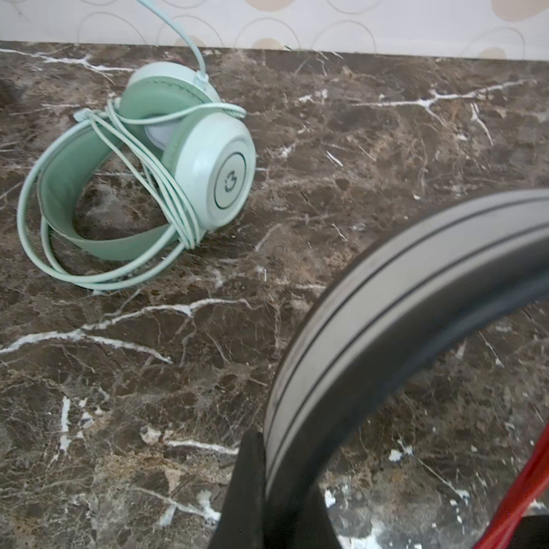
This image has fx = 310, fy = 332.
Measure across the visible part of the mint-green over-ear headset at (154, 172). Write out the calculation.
Physical size ≈ 18.5 cm
Opposite edges: (77, 123), (230, 220)
Size in pixels = sqrt((230 - 77)^2 + (220 - 123)^2) = 181 px
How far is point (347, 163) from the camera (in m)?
0.370
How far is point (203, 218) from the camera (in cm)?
27.4
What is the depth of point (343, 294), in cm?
7.3
